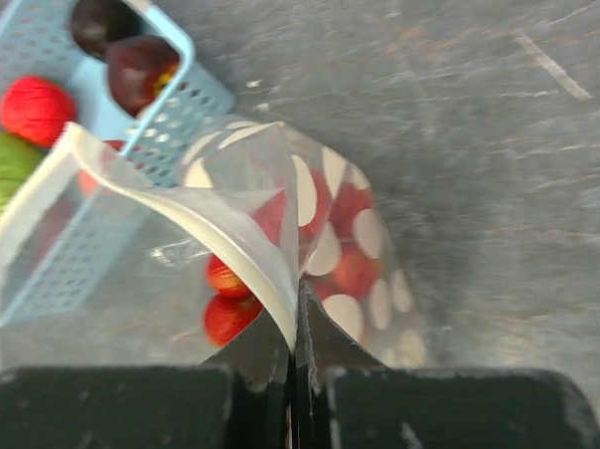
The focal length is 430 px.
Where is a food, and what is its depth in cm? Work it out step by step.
Location: (103, 20)
Edge pixels: (70, 29), (140, 29)
Size in the image = 140 − 70 = 70 px
Real size ≈ 6.1 cm
Distance from the camera = focal length × real size / size in the image = 430 × 6.1 / 70 = 37.5 cm
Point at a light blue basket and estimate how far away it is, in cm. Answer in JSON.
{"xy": [29, 47], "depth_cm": 41.2}
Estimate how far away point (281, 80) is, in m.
0.37
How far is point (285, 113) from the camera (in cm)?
36.6
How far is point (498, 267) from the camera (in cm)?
29.5
